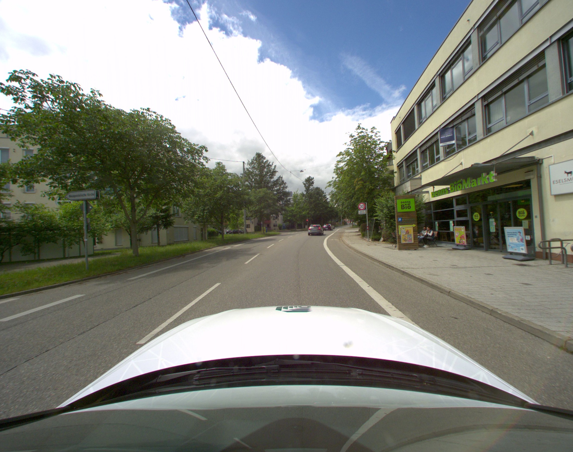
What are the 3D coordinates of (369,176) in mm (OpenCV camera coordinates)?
(7409, -4491, 20057)

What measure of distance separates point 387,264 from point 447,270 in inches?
72.9

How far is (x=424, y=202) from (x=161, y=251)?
18.0 meters

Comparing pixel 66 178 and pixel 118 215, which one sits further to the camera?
pixel 118 215

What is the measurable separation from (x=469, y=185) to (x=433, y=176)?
5958 millimetres

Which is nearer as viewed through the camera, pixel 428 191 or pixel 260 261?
pixel 260 261

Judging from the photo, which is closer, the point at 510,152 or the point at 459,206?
the point at 510,152

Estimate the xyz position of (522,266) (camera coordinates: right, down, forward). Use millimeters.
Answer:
(7367, 1293, 6796)

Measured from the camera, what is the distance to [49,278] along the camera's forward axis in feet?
22.7

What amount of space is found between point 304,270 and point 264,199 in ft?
97.8

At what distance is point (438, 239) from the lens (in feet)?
50.0

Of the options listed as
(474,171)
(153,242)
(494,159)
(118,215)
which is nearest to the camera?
(494,159)

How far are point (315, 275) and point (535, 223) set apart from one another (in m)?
8.23

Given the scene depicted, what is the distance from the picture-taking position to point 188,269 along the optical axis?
8.20 meters

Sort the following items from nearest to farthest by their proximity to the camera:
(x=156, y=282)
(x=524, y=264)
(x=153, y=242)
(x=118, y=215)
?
(x=156, y=282) → (x=524, y=264) → (x=118, y=215) → (x=153, y=242)

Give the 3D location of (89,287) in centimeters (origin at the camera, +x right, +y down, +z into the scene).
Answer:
(-593, 183, 634)

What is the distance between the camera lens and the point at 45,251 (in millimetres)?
15109

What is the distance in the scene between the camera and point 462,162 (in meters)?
11.1

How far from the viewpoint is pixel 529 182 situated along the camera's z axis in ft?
25.2

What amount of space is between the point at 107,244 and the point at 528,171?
34.4 meters

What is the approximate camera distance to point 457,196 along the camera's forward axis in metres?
11.9

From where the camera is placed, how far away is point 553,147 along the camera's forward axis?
6973 millimetres

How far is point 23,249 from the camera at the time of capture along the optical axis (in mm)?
14615
